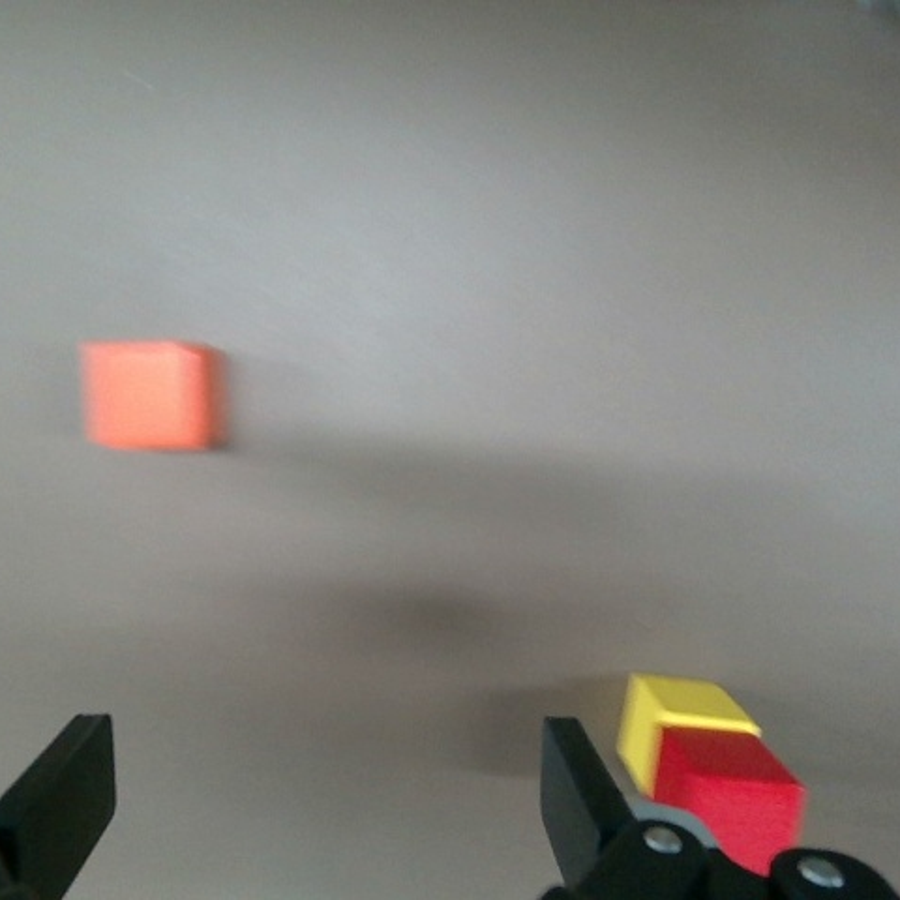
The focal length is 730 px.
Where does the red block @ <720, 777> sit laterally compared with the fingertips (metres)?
Estimate: 0.164 m to the right.

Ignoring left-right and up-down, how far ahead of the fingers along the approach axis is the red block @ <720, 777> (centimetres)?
14.9 cm forward.

